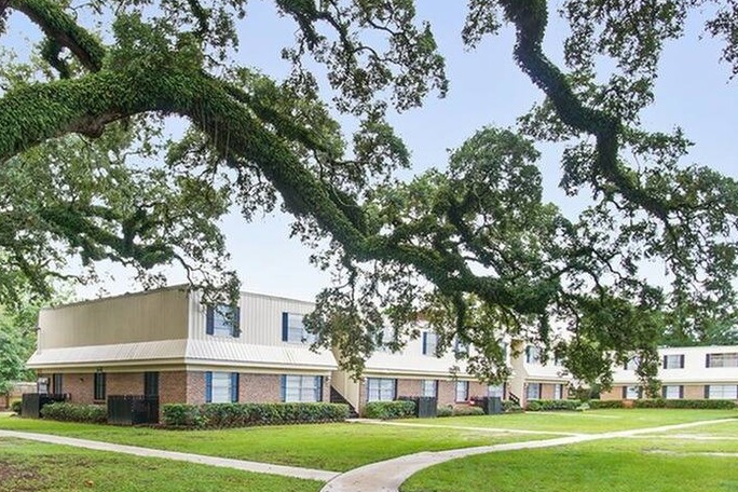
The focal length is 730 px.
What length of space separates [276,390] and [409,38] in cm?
1621

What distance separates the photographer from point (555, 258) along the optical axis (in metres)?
14.6

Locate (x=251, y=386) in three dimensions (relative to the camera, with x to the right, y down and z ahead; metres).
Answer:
(-4.10, 4.89, 25.20)

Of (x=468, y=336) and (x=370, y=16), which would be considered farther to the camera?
(x=468, y=336)

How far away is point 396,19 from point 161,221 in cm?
843

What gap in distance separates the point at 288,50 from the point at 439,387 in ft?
81.2

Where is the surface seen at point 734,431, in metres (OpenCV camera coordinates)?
(12.53, 6.38, 26.73)

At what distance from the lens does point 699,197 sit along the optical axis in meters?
13.5

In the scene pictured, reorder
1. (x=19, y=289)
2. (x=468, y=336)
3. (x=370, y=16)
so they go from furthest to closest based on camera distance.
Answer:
(x=19, y=289) → (x=468, y=336) → (x=370, y=16)

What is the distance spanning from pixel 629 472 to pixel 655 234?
4.35m

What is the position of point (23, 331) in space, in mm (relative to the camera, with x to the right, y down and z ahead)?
(-18981, 4721, 38538)

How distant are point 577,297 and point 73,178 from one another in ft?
44.2

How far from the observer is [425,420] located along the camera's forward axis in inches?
1217

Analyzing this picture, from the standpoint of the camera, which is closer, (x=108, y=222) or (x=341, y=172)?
(x=341, y=172)

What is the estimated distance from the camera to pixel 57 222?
1946cm

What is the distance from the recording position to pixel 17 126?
10501 millimetres

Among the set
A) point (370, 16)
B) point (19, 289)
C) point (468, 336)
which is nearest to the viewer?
point (370, 16)

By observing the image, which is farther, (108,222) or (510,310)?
(108,222)

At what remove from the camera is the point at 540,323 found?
15318mm

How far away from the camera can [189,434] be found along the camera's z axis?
65.3 ft

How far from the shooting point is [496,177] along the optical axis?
1437cm

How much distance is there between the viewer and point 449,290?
1462cm

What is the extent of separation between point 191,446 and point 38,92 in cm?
898
